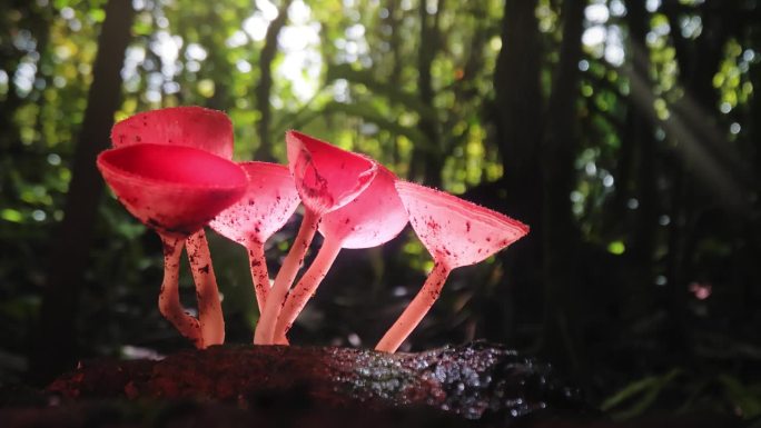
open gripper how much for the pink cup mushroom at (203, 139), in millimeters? 25 millimeters
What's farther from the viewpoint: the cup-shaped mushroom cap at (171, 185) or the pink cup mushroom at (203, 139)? the pink cup mushroom
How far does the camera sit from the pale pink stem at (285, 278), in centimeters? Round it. 21 centimeters
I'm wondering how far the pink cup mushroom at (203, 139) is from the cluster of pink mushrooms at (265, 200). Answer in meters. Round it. 0.02 meters
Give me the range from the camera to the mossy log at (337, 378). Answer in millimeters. 188 millimeters
